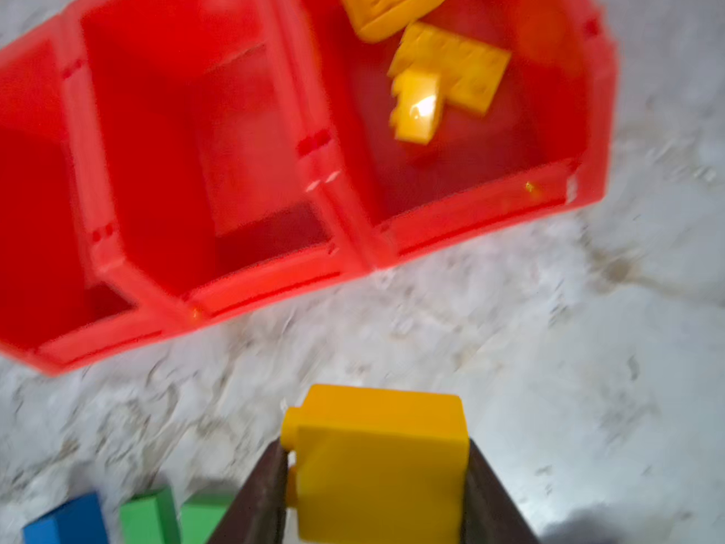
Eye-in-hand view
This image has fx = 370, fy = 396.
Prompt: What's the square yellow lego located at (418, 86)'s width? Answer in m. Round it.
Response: ~0.02m.

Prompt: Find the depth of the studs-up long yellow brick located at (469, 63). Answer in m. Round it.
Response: ~0.21m.

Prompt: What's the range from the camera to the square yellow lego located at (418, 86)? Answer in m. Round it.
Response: ~0.19m.

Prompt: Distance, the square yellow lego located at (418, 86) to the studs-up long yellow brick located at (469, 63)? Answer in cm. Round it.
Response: ~4cm.

